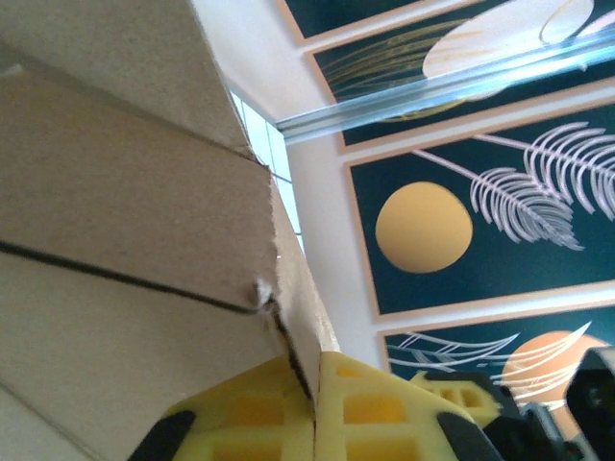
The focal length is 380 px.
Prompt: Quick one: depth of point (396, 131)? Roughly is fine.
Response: approximately 0.76 m

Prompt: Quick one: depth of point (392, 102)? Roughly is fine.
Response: approximately 0.74 m

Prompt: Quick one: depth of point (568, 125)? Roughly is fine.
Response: approximately 0.68 m

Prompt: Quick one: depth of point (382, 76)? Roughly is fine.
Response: approximately 0.66 m

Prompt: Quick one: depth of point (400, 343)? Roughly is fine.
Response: approximately 0.74 m

